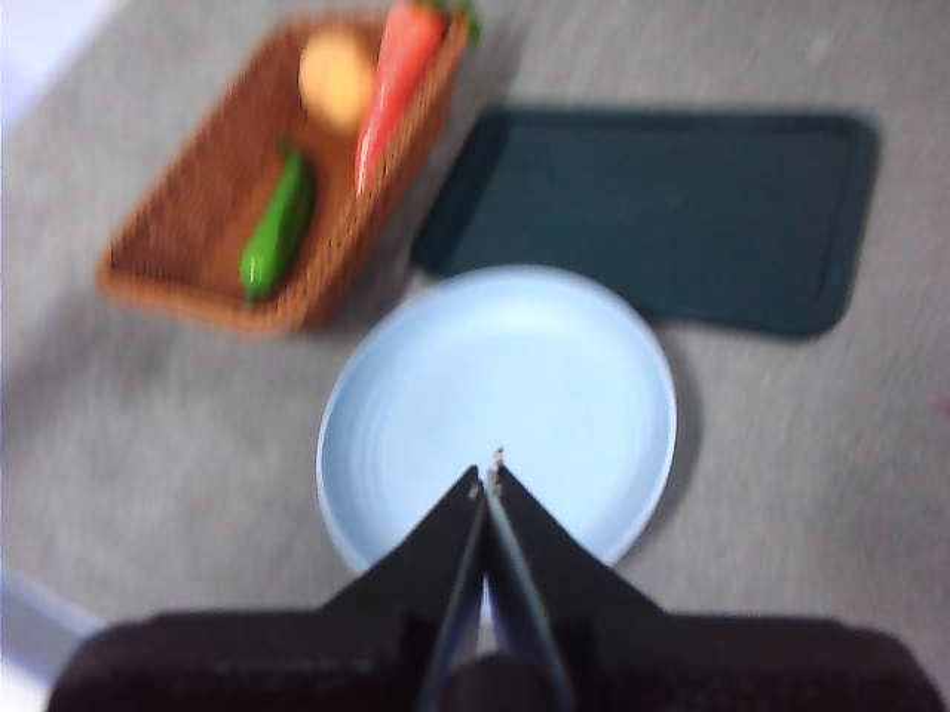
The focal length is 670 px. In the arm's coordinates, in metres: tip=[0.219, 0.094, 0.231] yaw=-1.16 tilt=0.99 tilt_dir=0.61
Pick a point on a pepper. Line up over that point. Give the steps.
Pepper: pixel (276, 224)
Spot straight below the gripper: (622, 688)
Error right in the picture ≈ -0.202 m
Error up in the picture ≈ 0.289 m
Picture right, in the arm's axes = (cos(yaw), sin(yaw)) = (cos(-1.16), sin(-1.16)) = (0.399, -0.917)
Picture up, in the arm's axes = (-sin(yaw), cos(yaw)) = (0.917, 0.399)
Move = error right × picture right + error up × picture up = -0.202 × (0.399, -0.917) + 0.289 × (0.917, 0.399) = (0.184, 0.301) m
New position = tip + move = (0.219, 0.094) + (0.184, 0.301) = (0.403, 0.395) m
Distance to move = √(0.184² + 0.301²) = 0.353 m
Lined up before the move (within 0.02 m)? 0.353 ≥ 0.02, so no
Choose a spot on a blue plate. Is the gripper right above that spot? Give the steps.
Blue plate: pixel (578, 370)
Spot straight below the gripper: (622, 688)
Error right in the picture ≈ -0.007 m
Error up in the picture ≈ 0.162 m
Picture right, in the arm's axes = (cos(yaw), sin(yaw)) = (cos(-1.16), sin(-1.16)) = (0.399, -0.917)
Picture up, in the arm's axes = (-sin(yaw), cos(yaw)) = (0.917, 0.399)
Move = error right × picture right + error up × picture up = -0.007 × (0.399, -0.917) + 0.162 × (0.917, 0.399) = (0.146, 0.071) m
New position = tip + move = (0.219, 0.094) + (0.146, 0.071) = (0.365, 0.165) m
Distance to move = √(0.146² + 0.071²) = 0.162 m
Lined up (within 0.02 m)? 0.162 ≥ 0.02, so no
